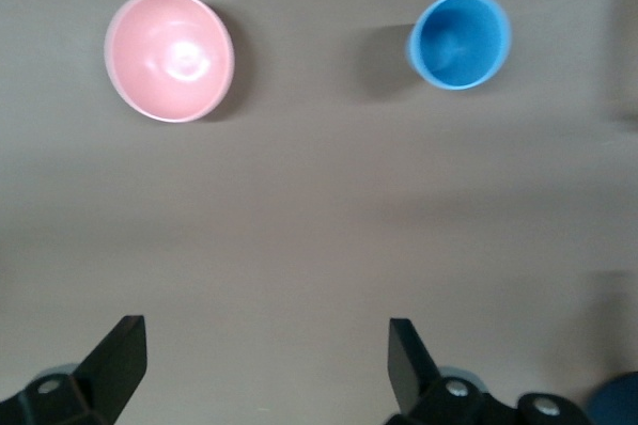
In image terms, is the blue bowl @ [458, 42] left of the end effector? No.
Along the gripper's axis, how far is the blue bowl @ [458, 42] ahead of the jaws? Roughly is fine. The blue bowl @ [458, 42] is 12 inches ahead.
